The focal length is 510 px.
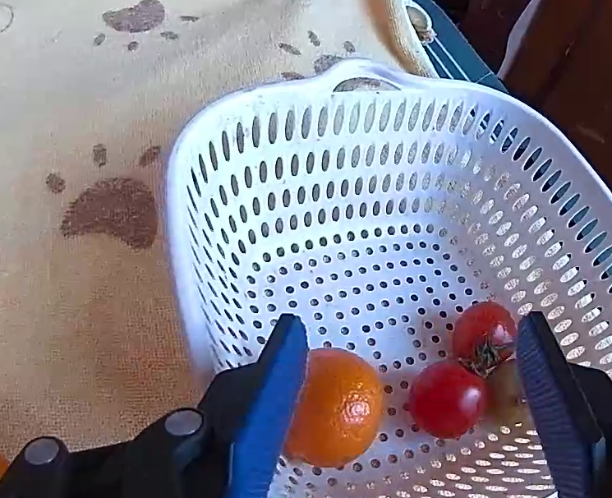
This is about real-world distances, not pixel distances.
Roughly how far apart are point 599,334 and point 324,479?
123 mm

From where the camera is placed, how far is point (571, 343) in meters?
0.192

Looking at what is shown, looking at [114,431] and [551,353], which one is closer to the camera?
[551,353]

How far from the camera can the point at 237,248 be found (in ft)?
0.674

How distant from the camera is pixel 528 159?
21.0 centimetres

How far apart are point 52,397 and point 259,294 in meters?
0.095

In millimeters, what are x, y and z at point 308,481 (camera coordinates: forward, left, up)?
(162, 2, -80)

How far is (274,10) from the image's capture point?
1.058 feet

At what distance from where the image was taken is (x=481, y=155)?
0.222 meters

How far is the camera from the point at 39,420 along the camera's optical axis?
0.164 metres

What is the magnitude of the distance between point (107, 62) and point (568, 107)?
1.348 meters

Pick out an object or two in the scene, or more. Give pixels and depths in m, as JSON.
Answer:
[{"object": "white perforated basket", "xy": [416, 178], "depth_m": 0.231}]

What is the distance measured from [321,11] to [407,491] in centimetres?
30.4

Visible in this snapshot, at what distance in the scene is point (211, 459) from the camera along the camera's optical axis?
7.8 centimetres

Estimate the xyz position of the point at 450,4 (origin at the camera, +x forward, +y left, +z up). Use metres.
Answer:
(0.945, -0.291, 0.515)

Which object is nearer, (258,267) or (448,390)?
(448,390)

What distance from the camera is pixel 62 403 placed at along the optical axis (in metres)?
0.169

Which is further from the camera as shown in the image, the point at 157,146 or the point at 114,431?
the point at 157,146
